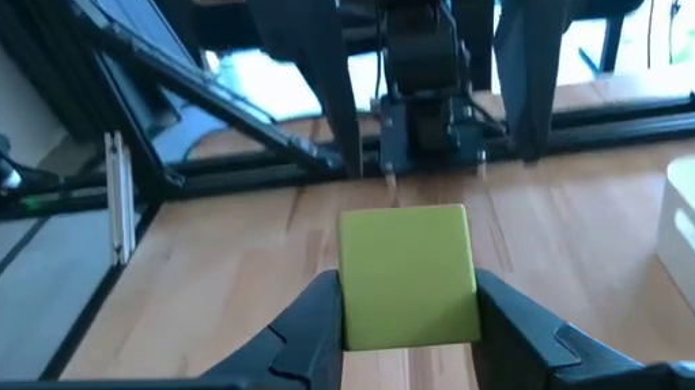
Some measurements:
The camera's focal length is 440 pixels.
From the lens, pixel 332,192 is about 0.543 m away.
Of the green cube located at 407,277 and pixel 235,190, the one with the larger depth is pixel 235,190.
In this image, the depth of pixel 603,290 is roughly 0.362 m.
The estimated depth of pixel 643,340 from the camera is 0.320 m.
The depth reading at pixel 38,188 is 0.646 m.
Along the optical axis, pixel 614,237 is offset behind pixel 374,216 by 0.306 m.
